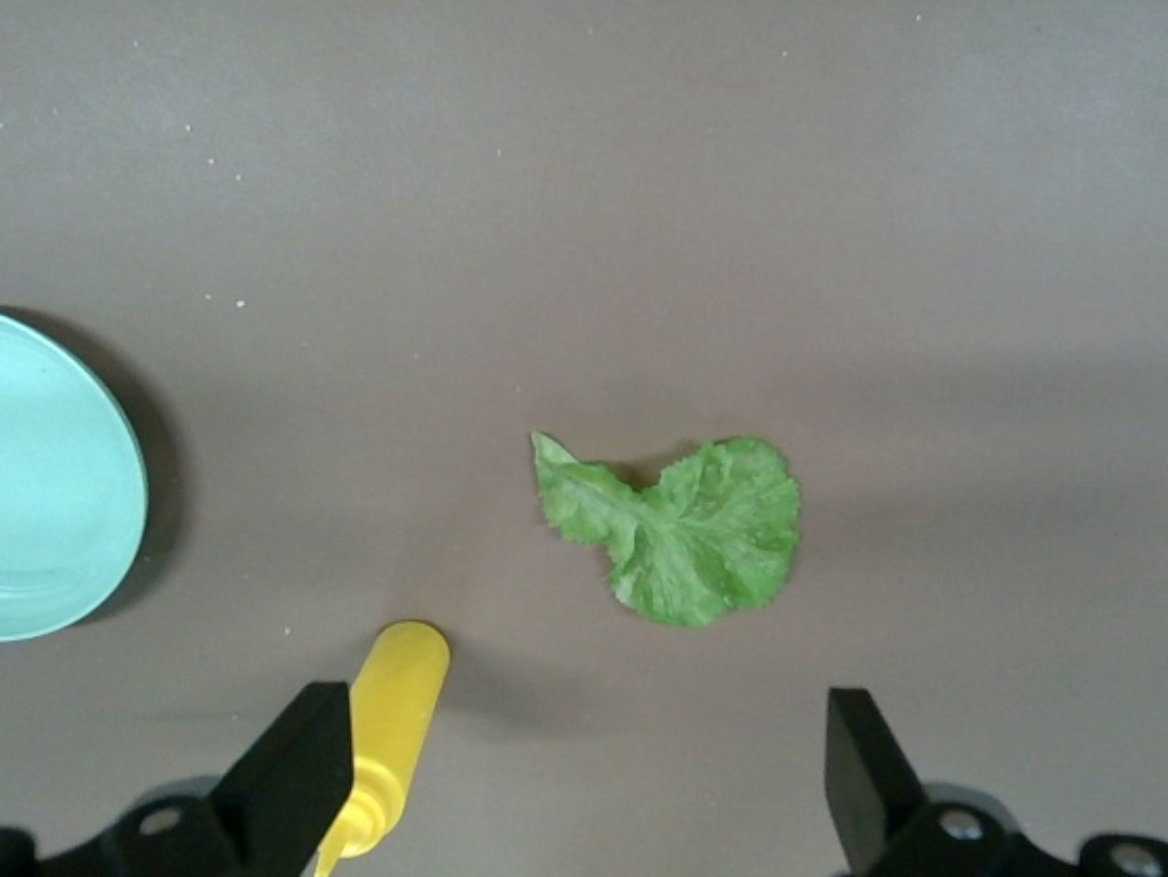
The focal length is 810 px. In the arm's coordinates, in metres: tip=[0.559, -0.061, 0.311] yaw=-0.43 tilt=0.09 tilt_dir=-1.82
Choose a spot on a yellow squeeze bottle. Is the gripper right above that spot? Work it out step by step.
Yellow squeeze bottle: pixel (396, 689)
Where the gripper would land: (616, 404)
Error right in the image ≈ -0.122 m
Error up in the image ≈ -0.142 m
Image right, in the arm's axes = (cos(yaw), sin(yaw)) = (cos(-0.43), sin(-0.43)) = (0.909, -0.417)
Image up, in the arm's axes = (-sin(yaw), cos(yaw)) = (0.417, 0.909)
Move = error right · image right + error up · image up = -0.122 · (0.909, -0.417) + (-0.142) · (0.417, 0.909) = (-0.170, -0.078) m
Target = tip + move = (0.559, -0.061) + (-0.170, -0.078) = (0.389, -0.139) m
Distance to move = √((-0.170)² + (-0.078)²) = 0.187 m
Lined up (within 0.02 m)? 0.187 ≥ 0.02, so no
